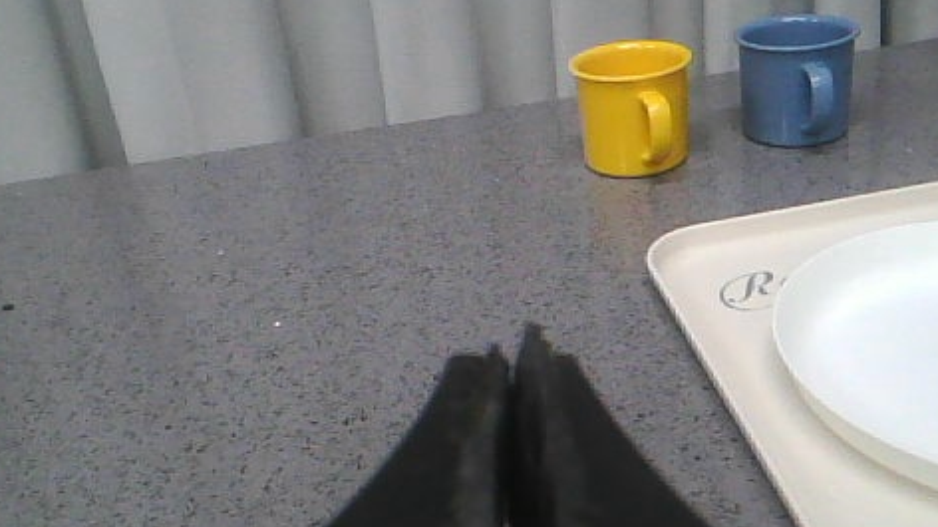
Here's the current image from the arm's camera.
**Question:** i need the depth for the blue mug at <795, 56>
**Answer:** I'd estimate 60.6 cm.

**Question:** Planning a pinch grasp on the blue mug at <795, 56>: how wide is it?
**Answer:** 6.9 cm or so.

